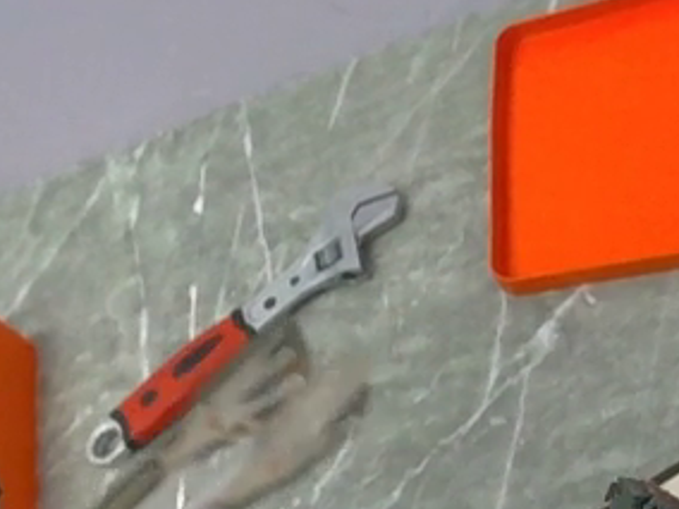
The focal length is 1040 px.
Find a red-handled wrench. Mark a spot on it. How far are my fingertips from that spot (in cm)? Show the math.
Where the fingertips would meet: at (294, 499), depth ≈ 14.9 cm
Red-handled wrench: at (369, 211), depth ≈ 65.6 cm
Ahead = object depth − fingertip depth = 65.6 − 14.9 = 50.7 cm
Right of the fingertips ≈ 2.8 cm
Down from the fingertips ≈ -11.8 cm
Total distance = √(ahead² + right² + down²) = √(50.7² + 2.8² + (-11.8)²) = 52.1 cm
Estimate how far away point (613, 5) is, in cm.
64.9
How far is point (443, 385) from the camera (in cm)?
57.8
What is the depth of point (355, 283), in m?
0.642
